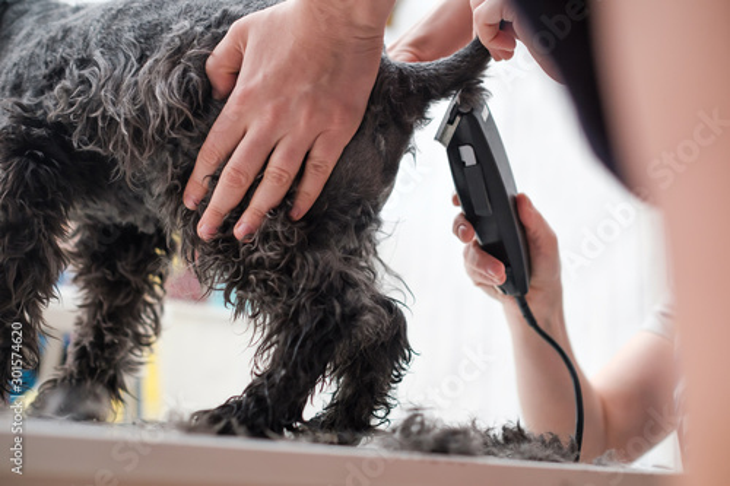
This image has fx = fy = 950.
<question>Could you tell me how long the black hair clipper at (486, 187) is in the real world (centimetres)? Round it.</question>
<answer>18</answer>
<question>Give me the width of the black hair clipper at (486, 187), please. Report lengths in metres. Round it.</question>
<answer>0.05</answer>
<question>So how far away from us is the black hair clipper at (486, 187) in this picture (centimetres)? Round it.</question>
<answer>80</answer>
